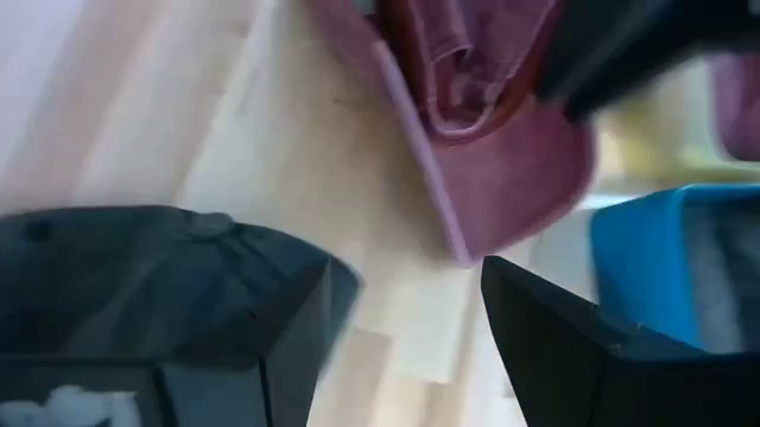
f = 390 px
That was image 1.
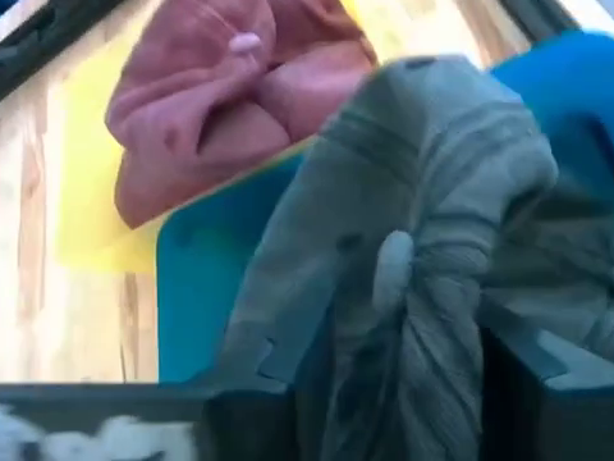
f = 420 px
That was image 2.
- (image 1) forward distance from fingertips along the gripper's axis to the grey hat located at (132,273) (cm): 3
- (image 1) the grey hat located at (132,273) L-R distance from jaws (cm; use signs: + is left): 11
